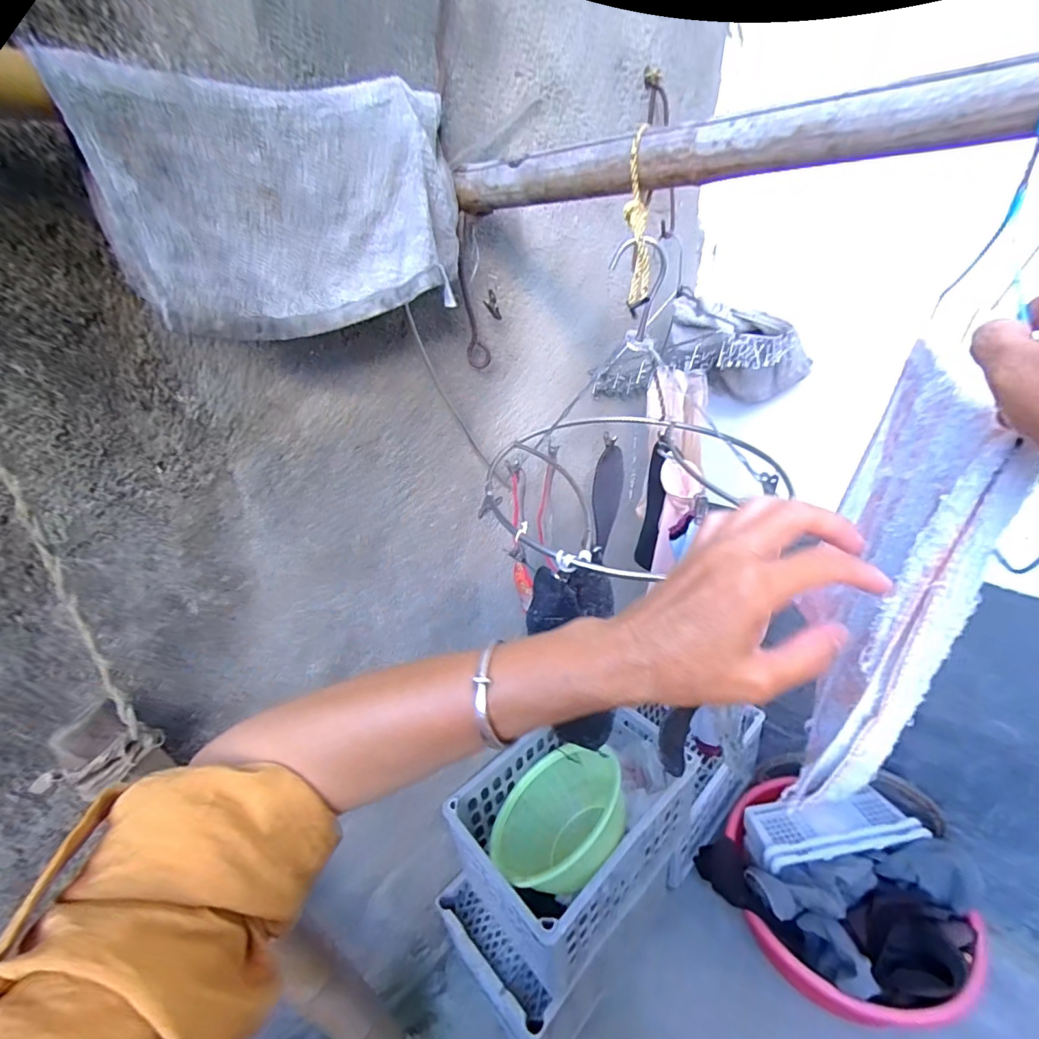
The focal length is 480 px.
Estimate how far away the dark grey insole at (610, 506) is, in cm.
77.3
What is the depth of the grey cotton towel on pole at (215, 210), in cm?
43.0
